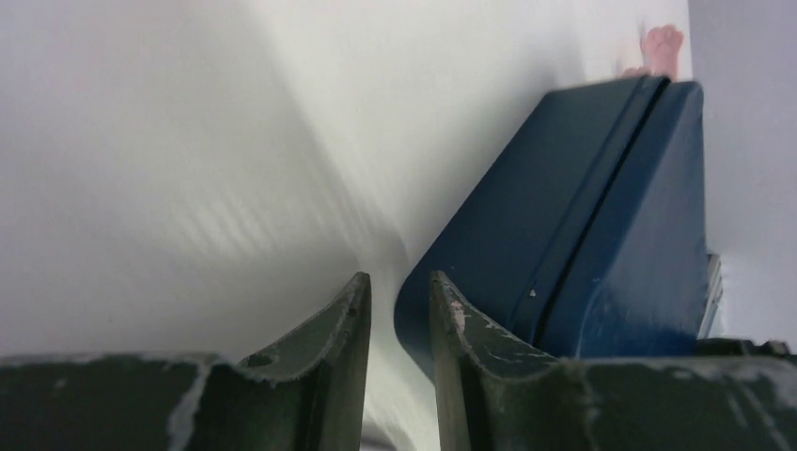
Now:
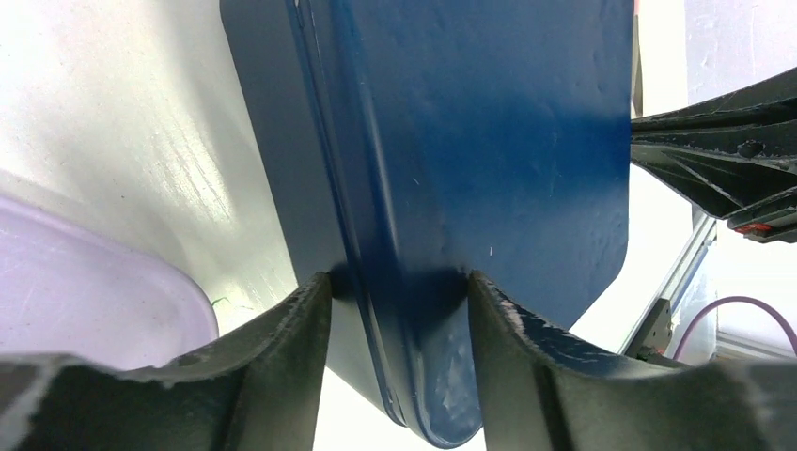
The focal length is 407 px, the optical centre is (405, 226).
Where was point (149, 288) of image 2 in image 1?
out of view
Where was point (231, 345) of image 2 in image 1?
on the gripper
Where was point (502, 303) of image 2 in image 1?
on the gripper
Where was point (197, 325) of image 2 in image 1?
out of view
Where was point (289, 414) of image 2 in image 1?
on the gripper
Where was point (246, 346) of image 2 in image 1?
on the gripper
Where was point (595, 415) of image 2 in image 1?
on the gripper
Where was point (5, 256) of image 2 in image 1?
out of view
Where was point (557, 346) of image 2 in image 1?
on the gripper
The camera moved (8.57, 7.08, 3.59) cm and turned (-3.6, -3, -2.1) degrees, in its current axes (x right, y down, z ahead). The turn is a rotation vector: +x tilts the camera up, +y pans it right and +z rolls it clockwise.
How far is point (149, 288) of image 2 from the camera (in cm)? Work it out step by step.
Same point in image 1: out of view, so can't triangulate
Estimated depth ≈ 13.7 cm
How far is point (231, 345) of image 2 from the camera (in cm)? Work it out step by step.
Same point in image 1: it moves with the camera, so can't triangulate
Estimated depth ≈ 8.2 cm
